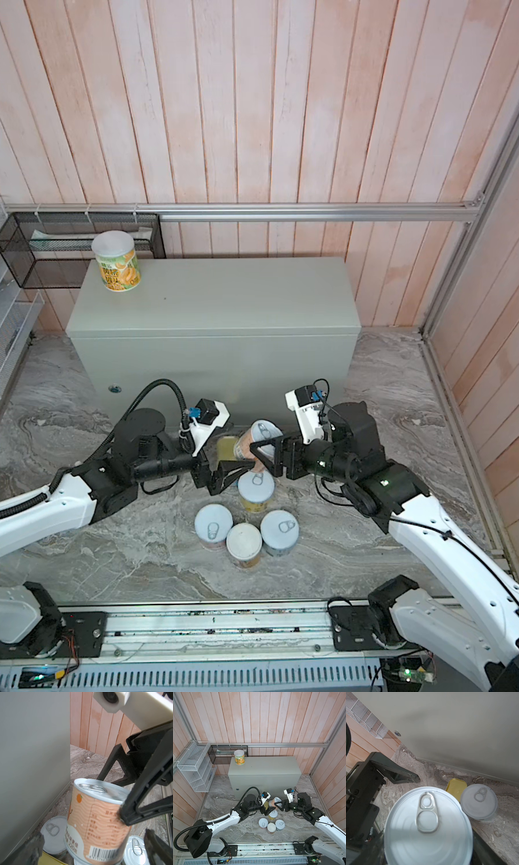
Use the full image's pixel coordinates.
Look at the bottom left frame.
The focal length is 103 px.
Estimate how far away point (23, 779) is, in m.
0.196
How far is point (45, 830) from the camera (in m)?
0.233
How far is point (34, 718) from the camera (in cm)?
17.5
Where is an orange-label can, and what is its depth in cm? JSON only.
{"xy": [98, 817], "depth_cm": 8.6}
